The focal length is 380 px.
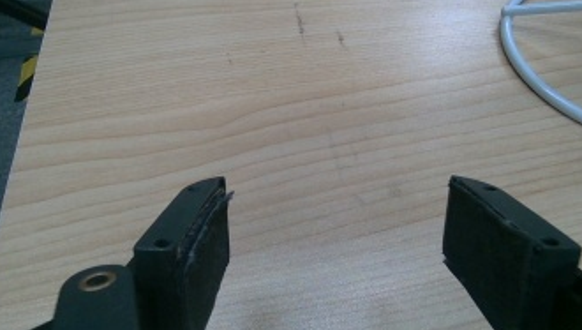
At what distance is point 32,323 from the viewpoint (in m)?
0.138

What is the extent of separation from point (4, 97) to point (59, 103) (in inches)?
44.41

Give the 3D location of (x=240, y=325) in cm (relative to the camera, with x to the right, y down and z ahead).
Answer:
(-1.8, 5.7, 13.4)

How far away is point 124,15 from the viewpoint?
0.240 meters

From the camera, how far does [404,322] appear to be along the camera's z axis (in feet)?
0.434

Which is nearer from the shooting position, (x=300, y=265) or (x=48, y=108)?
(x=300, y=265)

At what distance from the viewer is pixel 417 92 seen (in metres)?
0.194

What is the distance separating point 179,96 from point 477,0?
188mm

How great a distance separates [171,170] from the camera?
174 millimetres

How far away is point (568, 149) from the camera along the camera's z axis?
0.561 ft

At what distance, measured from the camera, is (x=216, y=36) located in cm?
22.6

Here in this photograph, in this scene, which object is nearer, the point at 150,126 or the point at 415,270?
the point at 415,270

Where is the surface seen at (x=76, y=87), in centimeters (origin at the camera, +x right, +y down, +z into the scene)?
(-11.4, -4.1, 20.7)

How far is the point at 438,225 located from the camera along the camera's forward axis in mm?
153

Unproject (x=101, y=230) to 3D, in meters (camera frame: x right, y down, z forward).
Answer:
(-0.078, 0.027, 0.158)

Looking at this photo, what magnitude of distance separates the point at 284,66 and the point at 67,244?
5.26 inches

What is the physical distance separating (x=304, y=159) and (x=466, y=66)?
4.15 inches

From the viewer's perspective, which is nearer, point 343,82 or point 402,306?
point 402,306

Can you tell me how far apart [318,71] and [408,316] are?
13.0cm

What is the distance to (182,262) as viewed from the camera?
69mm

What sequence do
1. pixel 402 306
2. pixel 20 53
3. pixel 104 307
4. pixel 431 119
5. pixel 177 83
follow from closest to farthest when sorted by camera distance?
pixel 104 307 < pixel 402 306 < pixel 431 119 < pixel 177 83 < pixel 20 53

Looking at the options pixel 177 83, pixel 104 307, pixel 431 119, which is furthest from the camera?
pixel 177 83

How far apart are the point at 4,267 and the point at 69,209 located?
0.031m
